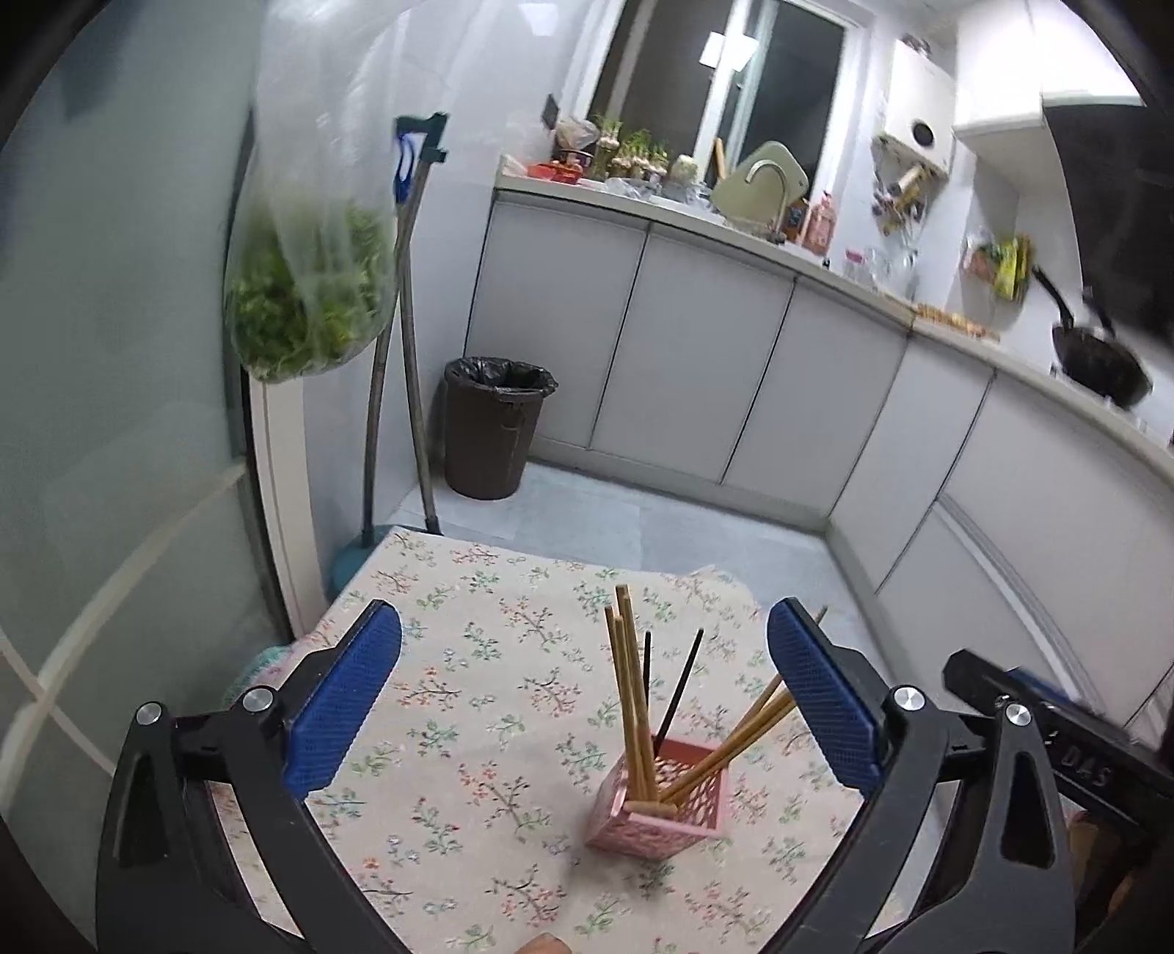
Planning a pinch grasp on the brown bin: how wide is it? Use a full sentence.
The brown bin measures 22.0 cm across.
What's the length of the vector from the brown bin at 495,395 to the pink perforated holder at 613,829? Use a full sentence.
Measured point to point, the brown bin at 495,395 and the pink perforated holder at 613,829 are 86.5 cm apart.
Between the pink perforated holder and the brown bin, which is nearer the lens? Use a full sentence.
Between the brown bin and the pink perforated holder, the lens is nearest to the pink perforated holder.
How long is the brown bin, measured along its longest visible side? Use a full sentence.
Tip to tip, the brown bin measures about 36.6 cm.
